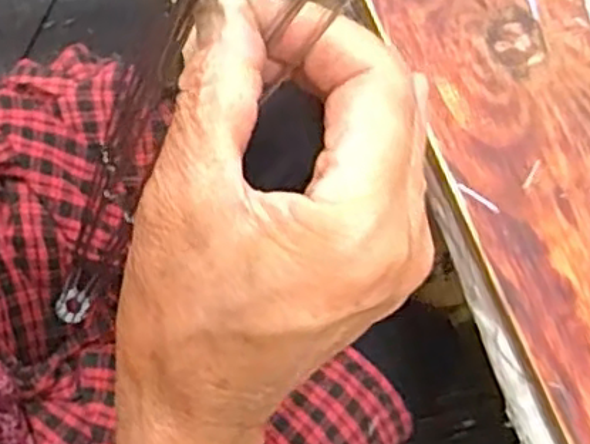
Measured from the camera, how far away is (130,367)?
0.726ft

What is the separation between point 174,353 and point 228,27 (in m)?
0.088

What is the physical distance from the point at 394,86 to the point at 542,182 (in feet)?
0.648

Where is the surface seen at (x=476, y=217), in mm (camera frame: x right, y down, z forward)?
(80, -3, 378)

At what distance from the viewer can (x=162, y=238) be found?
0.687ft

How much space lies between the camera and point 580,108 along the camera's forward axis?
0.393 meters

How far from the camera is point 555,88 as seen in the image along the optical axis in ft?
1.291

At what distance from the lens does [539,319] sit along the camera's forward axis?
371mm

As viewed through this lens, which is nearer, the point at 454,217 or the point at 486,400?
the point at 454,217

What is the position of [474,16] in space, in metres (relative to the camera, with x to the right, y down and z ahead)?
(0.084, -0.098, 0.398)

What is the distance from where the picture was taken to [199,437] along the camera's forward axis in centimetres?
22.1

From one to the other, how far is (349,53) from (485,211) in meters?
0.187

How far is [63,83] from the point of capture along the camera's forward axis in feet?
1.735

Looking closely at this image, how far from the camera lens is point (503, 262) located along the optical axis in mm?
375

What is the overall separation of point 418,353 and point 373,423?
0.532 metres

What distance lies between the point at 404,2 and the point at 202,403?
0.248 m

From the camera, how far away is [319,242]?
201 millimetres

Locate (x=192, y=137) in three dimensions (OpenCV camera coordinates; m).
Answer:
(-0.027, -0.022, 0.211)

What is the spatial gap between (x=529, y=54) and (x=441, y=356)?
0.730 meters
